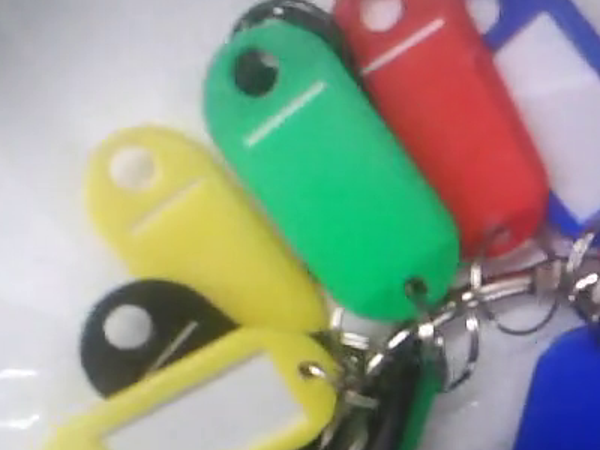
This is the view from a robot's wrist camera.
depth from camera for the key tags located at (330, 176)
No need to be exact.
It's about 11 centimetres away.
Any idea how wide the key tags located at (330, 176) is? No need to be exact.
roughly 2 centimetres
